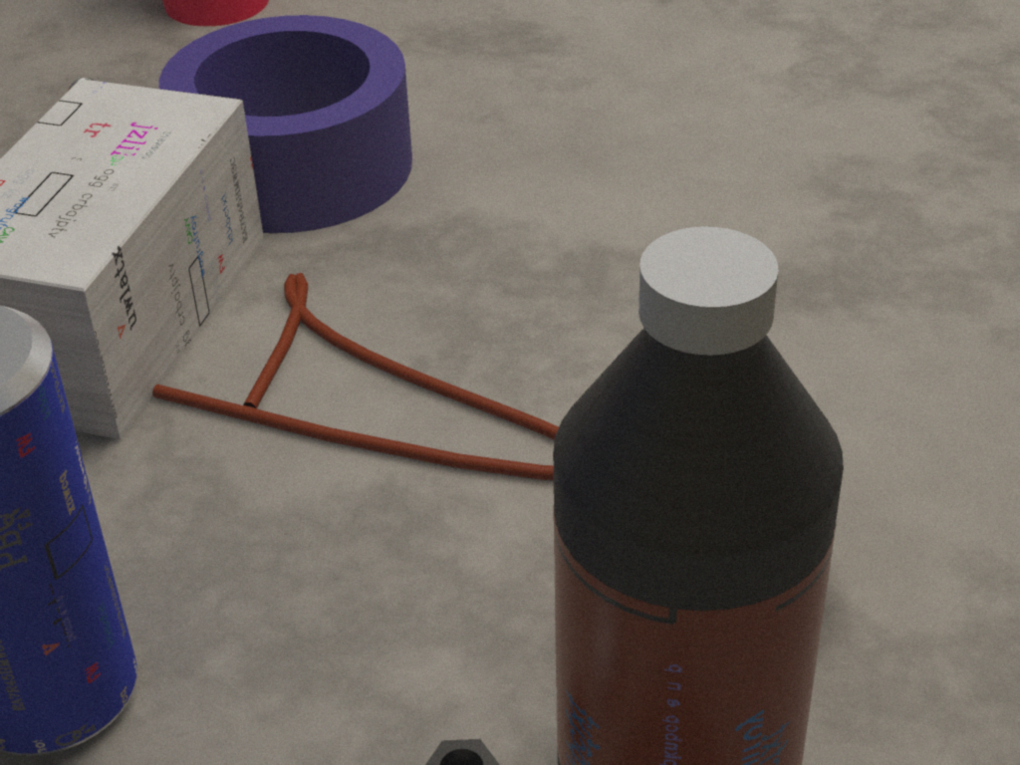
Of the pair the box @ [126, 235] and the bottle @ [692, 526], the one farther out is the box.
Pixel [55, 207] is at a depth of 58.1 centimetres.
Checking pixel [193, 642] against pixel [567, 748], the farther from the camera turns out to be pixel [193, 642].
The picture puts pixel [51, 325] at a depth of 55.7 centimetres.
